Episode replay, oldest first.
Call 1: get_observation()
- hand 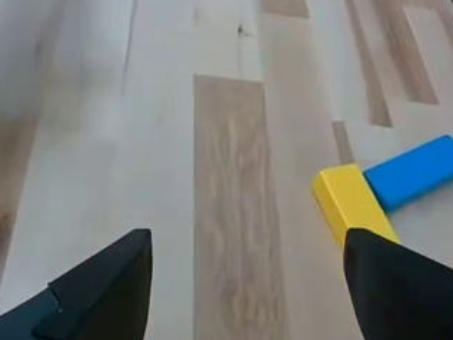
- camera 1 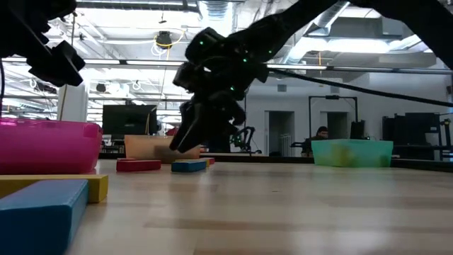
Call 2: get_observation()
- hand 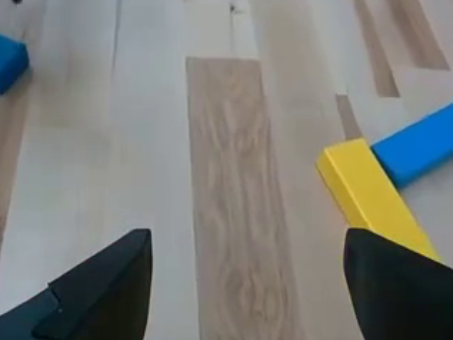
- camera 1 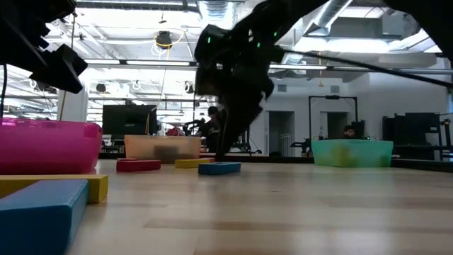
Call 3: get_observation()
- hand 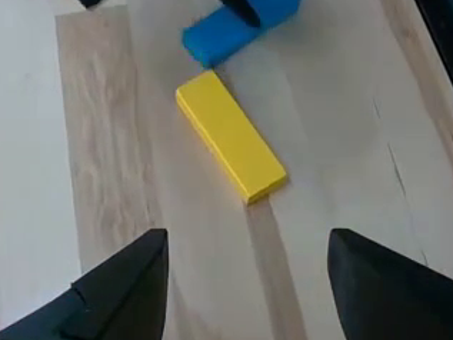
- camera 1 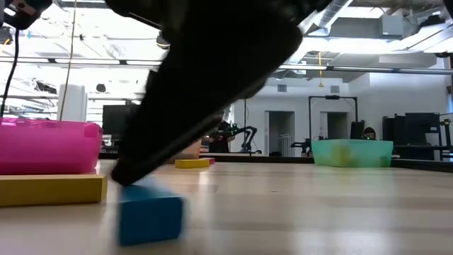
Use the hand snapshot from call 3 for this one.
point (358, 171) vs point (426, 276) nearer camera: point (426, 276)
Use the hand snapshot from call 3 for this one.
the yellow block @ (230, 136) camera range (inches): 9.8
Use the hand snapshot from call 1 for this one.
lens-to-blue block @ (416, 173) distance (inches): 10.7
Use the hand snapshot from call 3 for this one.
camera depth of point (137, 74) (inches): 10.9
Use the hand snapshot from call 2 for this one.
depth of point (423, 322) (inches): 2.9
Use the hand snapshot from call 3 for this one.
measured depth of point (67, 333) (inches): 2.4
